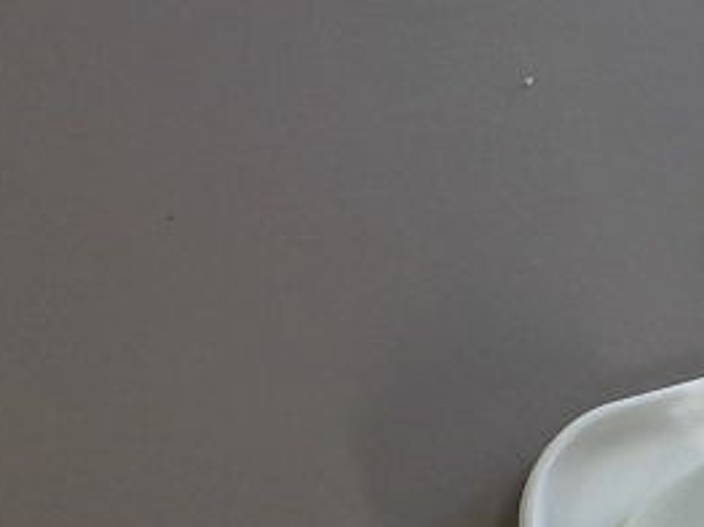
distance from camera to the surface at (231, 274) - 33.2 cm
distance from camera to the surface at (504, 375) - 34.2 cm
distance from camera to the surface at (277, 140) - 34.7 cm
distance from camera to the surface at (311, 442) - 32.4 cm
